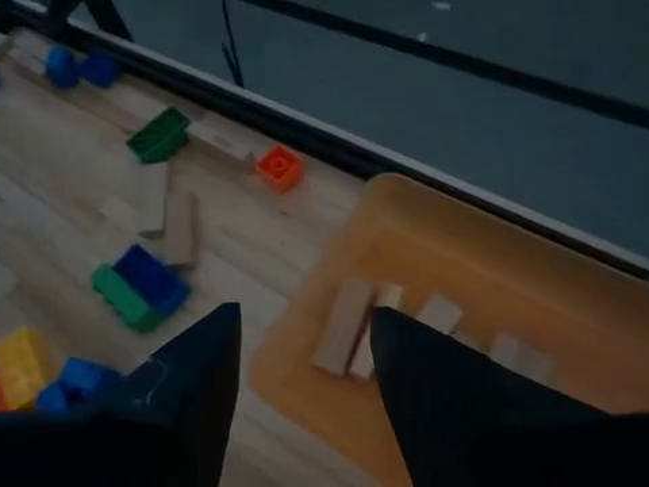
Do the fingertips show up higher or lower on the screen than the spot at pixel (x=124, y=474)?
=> The fingertips are higher in the shot.
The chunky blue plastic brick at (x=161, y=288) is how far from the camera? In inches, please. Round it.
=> Approximately 14 inches.
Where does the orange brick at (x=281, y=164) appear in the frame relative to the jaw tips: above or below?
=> In the frame, the orange brick at (x=281, y=164) is above the jaw tips.
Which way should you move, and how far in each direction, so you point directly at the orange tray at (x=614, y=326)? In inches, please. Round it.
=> Slide 9 inches to the right and 4 inches down.
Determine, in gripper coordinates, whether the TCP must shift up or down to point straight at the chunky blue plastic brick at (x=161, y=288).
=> In the gripper's frame, pointing straight at the chunky blue plastic brick at (x=161, y=288) requires the gripper to move down.
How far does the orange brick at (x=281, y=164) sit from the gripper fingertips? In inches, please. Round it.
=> Something like 12 inches.
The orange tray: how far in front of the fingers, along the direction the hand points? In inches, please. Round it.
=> About 7 inches along the axis.
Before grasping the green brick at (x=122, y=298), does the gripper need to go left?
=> Yes
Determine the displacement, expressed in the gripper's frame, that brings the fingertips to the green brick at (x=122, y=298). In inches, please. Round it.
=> The fingertips will meet the green brick at (x=122, y=298) after a gripper-frame move of 5 inches to the left, 4 inches down and 9 inches forward.
